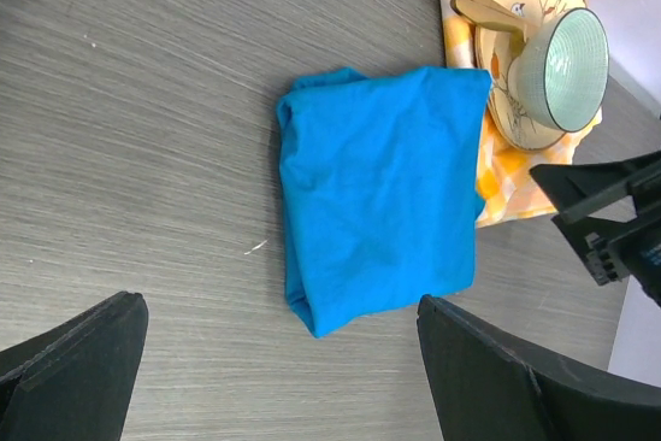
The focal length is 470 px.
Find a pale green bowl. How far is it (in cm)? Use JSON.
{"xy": [559, 77], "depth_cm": 46.1}
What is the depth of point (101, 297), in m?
0.309
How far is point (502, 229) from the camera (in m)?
0.540
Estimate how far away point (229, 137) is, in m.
0.344
